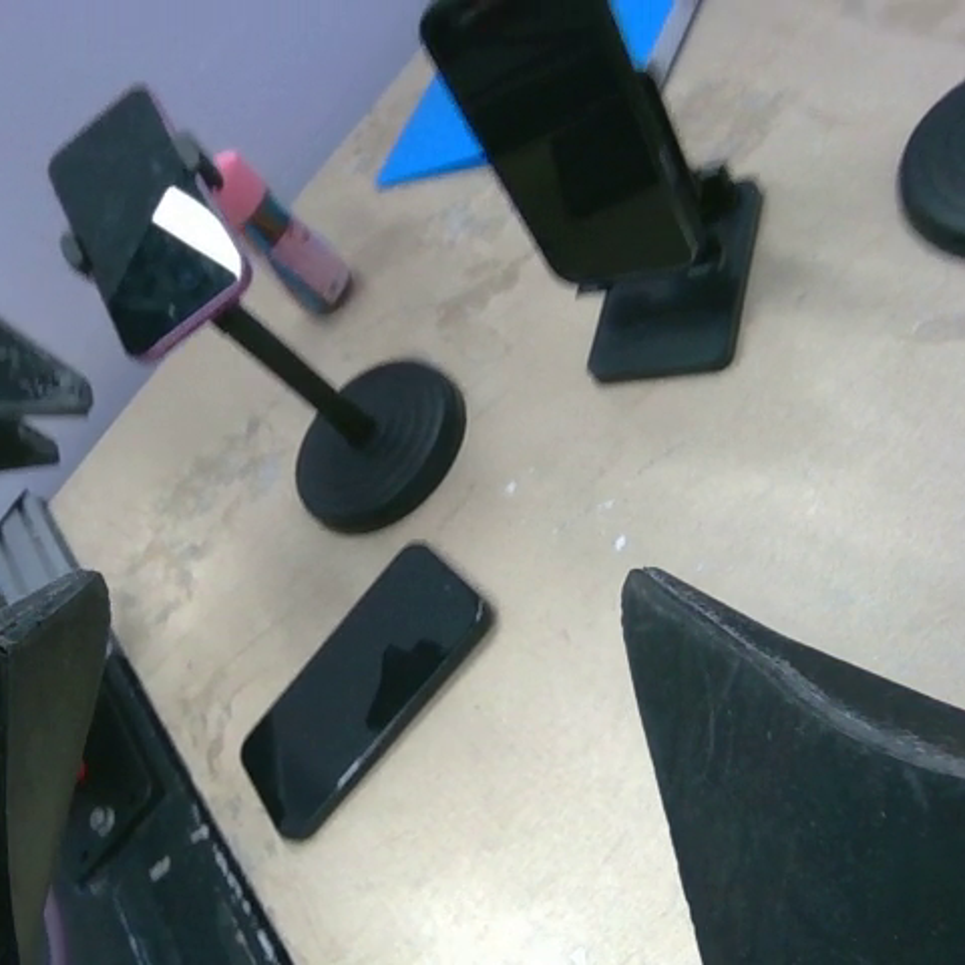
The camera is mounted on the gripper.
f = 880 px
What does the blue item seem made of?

It looks like plastic or coated card.

Does a 10 cm opening suffice to grasp the clamped phone at (155,246) across its width? Yes or no?

yes

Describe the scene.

A worn, beige tabletop holds several phones, one lying flat and two propped on black stands. A pink bottle-like object and a bright blue flat item sit toward the back, near a pale purple wall. Dark gripper fingers show at the edges of the view.

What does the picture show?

It shows a gripper's view of a tabletop with phones, black stands and a few other items.

